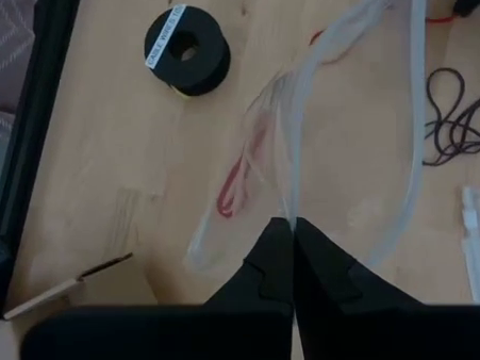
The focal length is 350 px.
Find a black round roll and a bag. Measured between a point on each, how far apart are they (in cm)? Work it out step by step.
Black round roll: at (187, 54), depth ≈ 29.5 cm
Bag: at (325, 164), depth ≈ 30.6 cm
Offset in the image plane ≈ 15.2 cm
Depth offset = 30.6 − 29.5 = 1.1 cm
Distance = √(offset in the image plane² + depth offset²) = √(15.2² + 1.1²) = 15.2 cm
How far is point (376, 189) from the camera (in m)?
0.299
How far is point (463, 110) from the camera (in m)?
0.290
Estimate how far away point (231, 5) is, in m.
0.315
